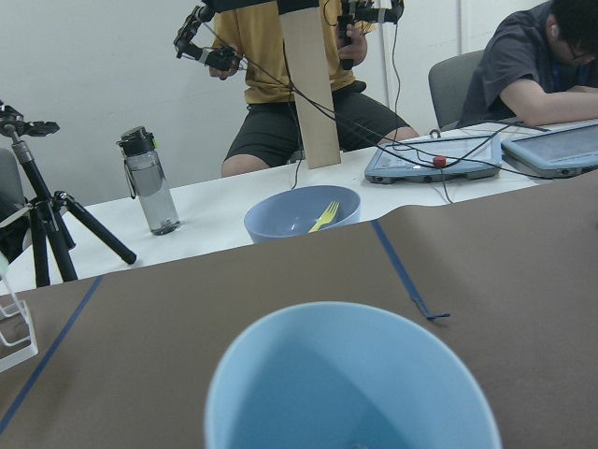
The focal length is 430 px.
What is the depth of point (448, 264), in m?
0.49
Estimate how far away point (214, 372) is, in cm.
40.4
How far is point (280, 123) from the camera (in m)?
1.45
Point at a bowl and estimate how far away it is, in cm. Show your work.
Position in the image: (287, 214)
Edges: (244, 222), (360, 198)
Size in the image = sqrt((360 - 244)^2 + (222 - 198)^2) = 118 px
Actual size: about 19.6 cm
Depth = focal length * actual size / size in the image = 430 * 19.6 / 118 = 71.4 cm
